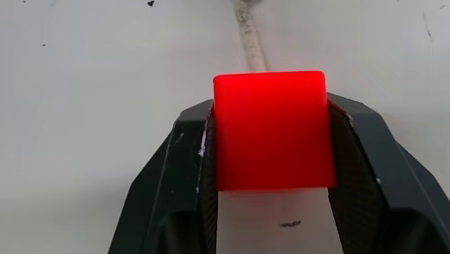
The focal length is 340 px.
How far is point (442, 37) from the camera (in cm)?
11.7
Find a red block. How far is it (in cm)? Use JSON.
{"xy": [271, 115], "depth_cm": 8.3}
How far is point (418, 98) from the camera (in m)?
0.108
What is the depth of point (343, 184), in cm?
7.6
